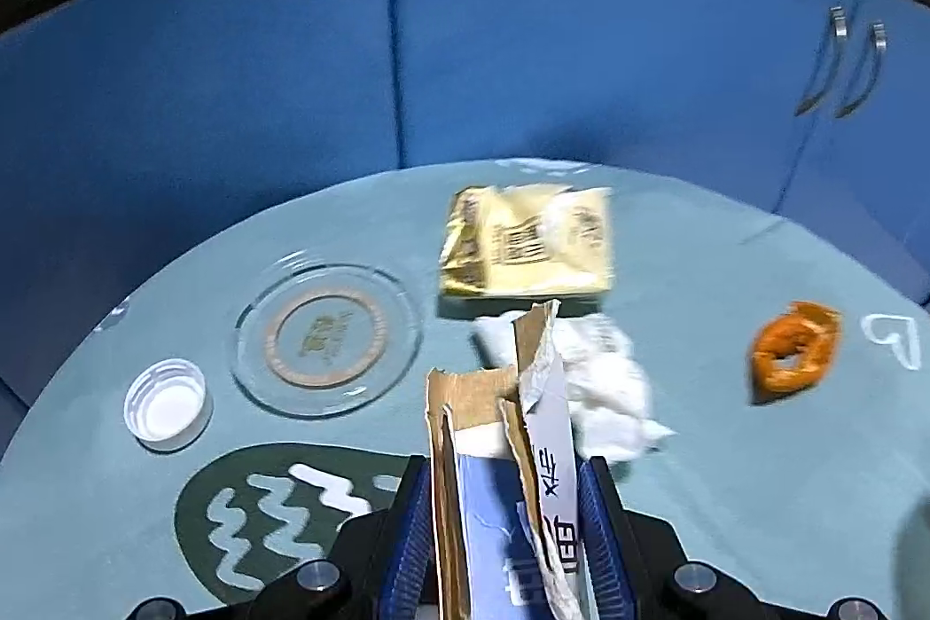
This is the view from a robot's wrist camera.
(1) What's nearer the camera in this picture, the gold snack packet at (520, 239) or the white tissue at (609, 390)?
Solution: white tissue
(2) So how far away from us is the white bottle cap in this picture, in centimetres? Just the number.
Solution: 19.8
(3) Find the distance between the white tissue at (609, 390) and the gold snack packet at (520, 239). Measure in centimetres. Just the number.
Solution: 8.3
(4) Does the gold snack packet at (520, 239) measure wider than 3 centimetres across?
Solution: Yes
